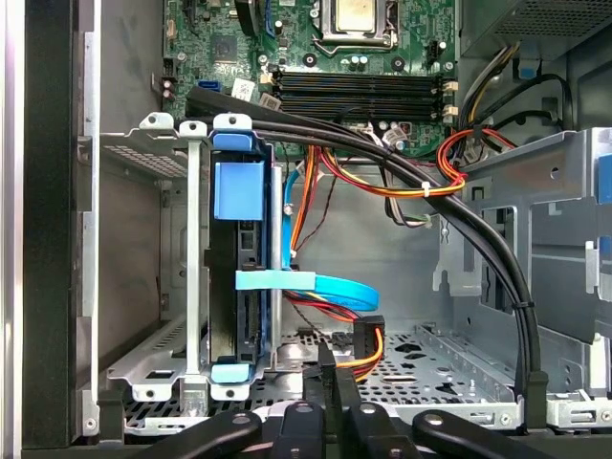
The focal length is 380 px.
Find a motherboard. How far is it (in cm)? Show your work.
Pixel: (347, 61)
Endpoints: (161, 79), (452, 79)
Span in the image = 452 - 161 = 291 px
Actual span ≈ 23.7 cm
Depth = focal length × actual span / span in the image = 380 × 23.7 / 291 = 30.9 cm
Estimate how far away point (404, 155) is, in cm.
31.5
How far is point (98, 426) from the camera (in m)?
0.158
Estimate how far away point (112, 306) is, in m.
0.218
